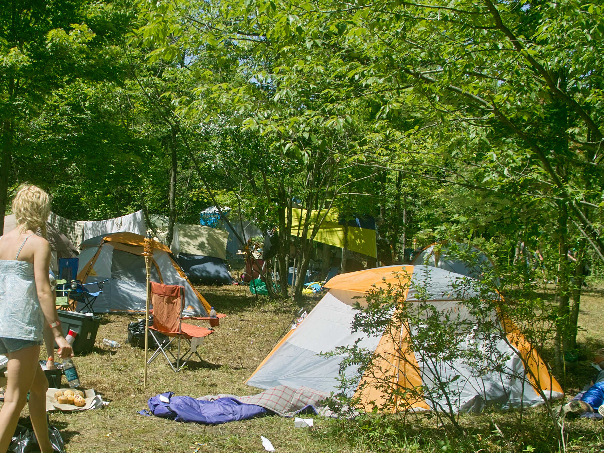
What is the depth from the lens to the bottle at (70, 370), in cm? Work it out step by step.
Edge pixels: (65, 358), (75, 387)
True size across the view ≈ 18.7 cm
Size in pixels = √((75 − 65)² + (387 − 358)²) = 31 px
Focal length ≈ 930 px
Depth = focal length × true size / size in pixels = 930 × 18.7 / 31 = 561.0 cm
